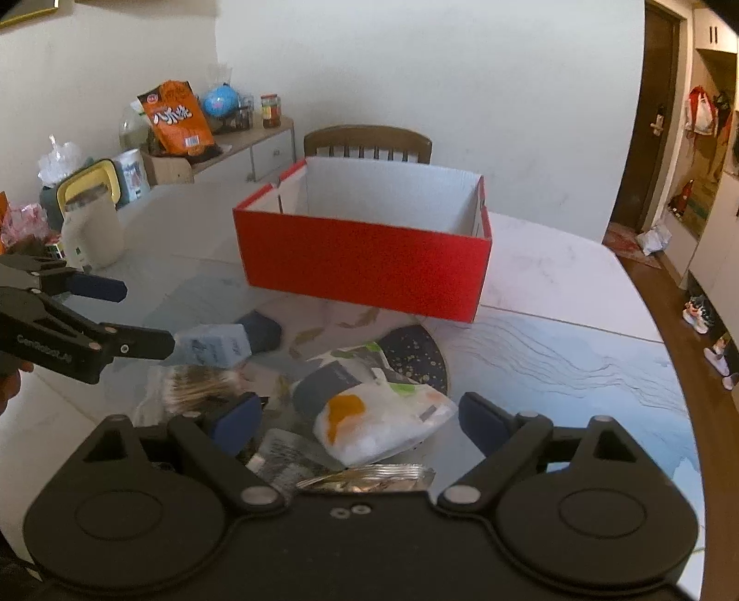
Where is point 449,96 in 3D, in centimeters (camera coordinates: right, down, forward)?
(30.5, -75.5, 98.7)

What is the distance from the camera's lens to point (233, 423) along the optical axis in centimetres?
10.2

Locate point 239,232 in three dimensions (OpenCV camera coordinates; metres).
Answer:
(-0.142, -0.097, 0.375)

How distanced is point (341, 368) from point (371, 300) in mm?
151

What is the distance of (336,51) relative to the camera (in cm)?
96.9

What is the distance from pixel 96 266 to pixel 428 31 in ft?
3.841

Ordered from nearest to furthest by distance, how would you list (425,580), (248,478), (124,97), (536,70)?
1. (425,580)
2. (248,478)
3. (124,97)
4. (536,70)

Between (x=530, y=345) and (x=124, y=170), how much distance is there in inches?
36.93

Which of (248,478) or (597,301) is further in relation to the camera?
(597,301)

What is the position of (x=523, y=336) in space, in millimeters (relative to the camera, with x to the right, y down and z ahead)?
(184, 23, 361)

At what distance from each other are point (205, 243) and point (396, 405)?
454 millimetres

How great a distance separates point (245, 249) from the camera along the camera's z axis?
0.390 m

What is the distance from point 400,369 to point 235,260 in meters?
0.297

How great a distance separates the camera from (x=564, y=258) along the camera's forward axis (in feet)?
1.609

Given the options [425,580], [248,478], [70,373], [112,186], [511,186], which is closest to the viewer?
[425,580]

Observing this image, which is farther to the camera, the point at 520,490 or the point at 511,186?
the point at 511,186

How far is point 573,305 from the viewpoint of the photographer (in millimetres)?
402

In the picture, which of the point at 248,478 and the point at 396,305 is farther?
the point at 396,305

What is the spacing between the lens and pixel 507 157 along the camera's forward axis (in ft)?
3.487

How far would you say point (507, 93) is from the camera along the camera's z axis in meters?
0.911

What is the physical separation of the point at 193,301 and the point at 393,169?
1.118ft

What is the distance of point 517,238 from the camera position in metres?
0.529

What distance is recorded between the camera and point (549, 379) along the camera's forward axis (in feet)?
1.028
